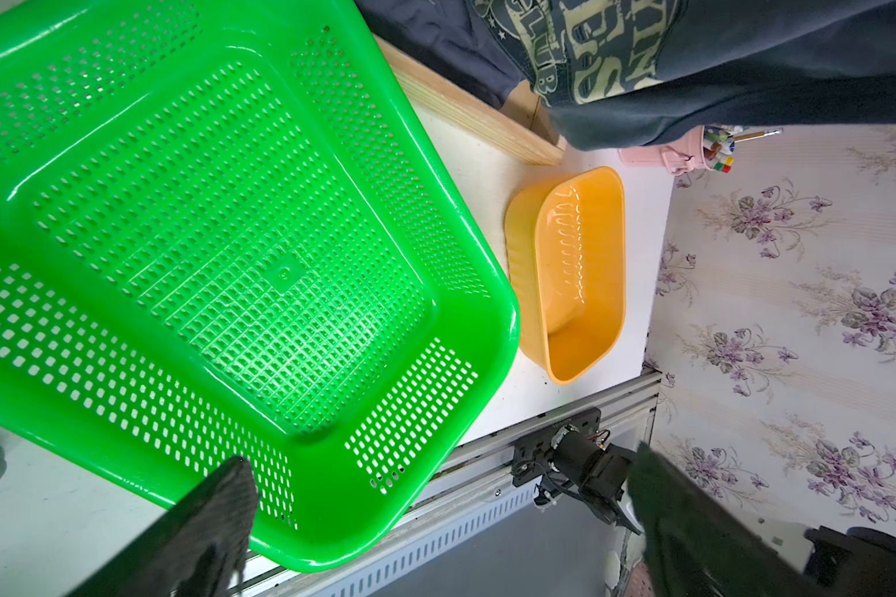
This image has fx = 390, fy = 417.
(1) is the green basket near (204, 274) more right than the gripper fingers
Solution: No.
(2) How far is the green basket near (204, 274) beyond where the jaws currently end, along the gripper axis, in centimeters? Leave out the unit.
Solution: 20
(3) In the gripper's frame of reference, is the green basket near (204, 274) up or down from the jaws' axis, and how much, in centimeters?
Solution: 6 down
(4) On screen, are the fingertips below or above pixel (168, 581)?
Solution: Above.
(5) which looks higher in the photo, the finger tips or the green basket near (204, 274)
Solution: The green basket near (204, 274).
